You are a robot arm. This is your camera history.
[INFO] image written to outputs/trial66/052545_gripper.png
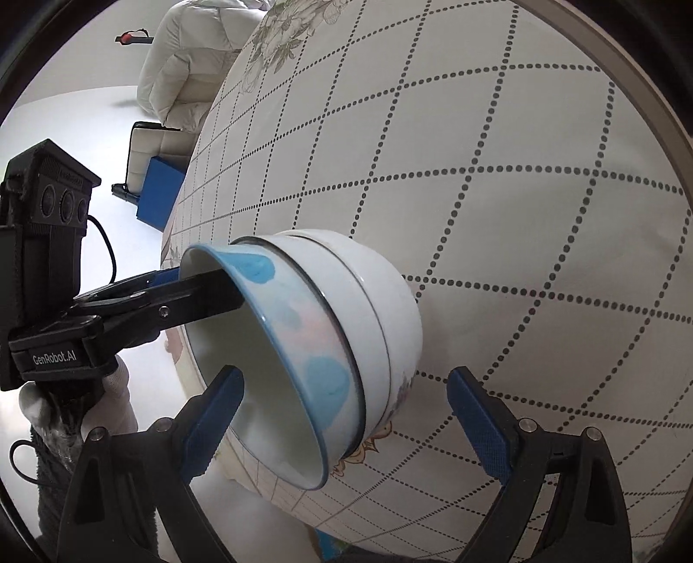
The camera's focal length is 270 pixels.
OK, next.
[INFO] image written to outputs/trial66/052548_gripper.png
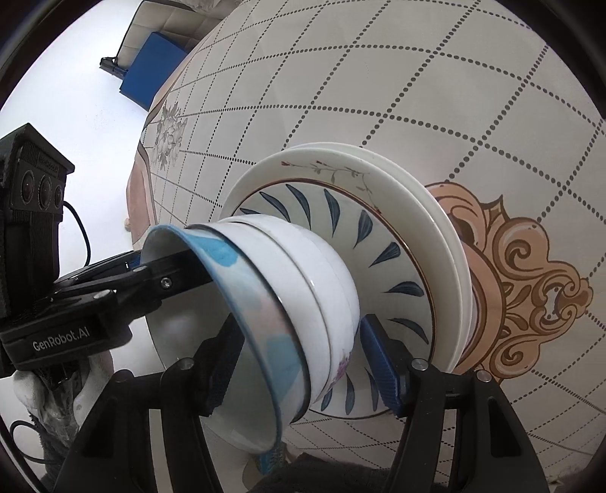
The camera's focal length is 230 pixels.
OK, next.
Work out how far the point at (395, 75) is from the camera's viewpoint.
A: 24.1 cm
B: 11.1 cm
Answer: B
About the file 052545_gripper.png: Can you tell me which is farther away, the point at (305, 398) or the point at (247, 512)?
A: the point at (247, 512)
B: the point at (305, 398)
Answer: A
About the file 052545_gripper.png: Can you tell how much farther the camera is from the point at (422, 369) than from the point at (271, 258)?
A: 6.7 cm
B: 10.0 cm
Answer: A
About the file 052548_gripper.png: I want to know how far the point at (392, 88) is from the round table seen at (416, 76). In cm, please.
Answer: 1.9 cm.
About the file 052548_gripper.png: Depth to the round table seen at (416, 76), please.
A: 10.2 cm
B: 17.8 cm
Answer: A
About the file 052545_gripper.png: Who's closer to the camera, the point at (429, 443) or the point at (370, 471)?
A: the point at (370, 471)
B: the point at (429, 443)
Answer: B
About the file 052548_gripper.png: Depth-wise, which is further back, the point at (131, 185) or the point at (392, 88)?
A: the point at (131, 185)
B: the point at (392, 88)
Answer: A
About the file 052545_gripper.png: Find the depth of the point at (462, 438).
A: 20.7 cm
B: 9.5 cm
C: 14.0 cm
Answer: C
